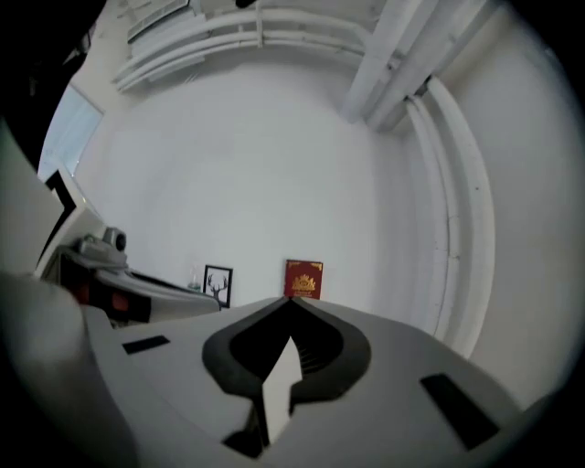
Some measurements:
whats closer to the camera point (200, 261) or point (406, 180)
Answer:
point (200, 261)
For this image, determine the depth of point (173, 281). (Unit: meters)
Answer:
0.621
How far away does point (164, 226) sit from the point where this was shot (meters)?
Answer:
0.657
